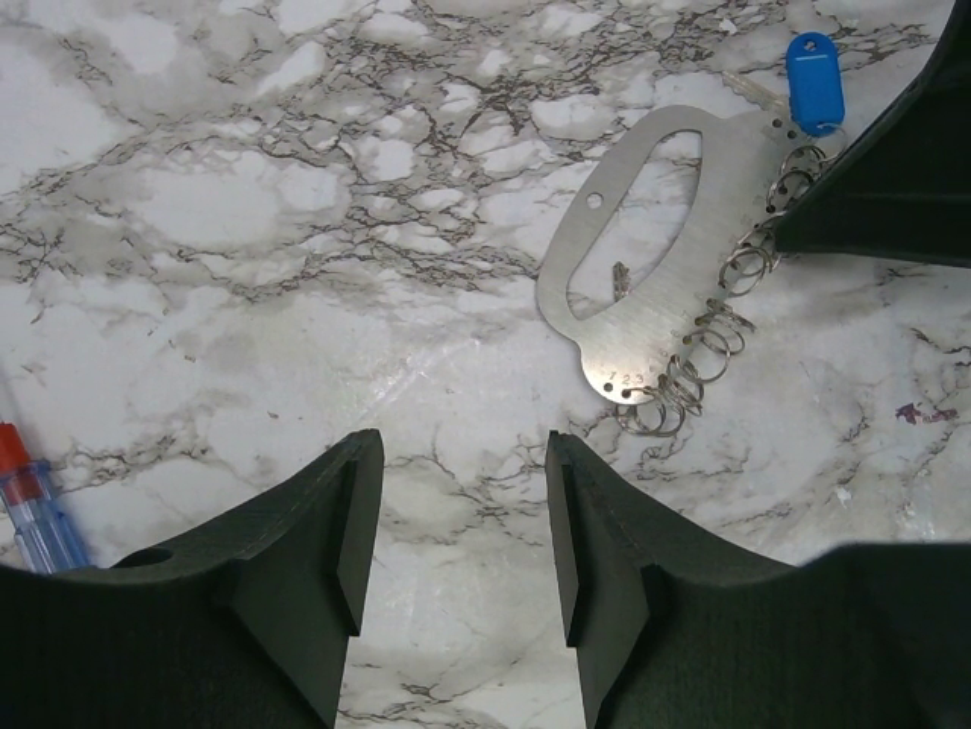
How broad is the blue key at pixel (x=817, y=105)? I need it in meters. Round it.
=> 0.02 m.
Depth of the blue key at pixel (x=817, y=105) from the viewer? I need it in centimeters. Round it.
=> 27 cm.
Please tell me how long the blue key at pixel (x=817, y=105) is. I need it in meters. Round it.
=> 0.05 m.
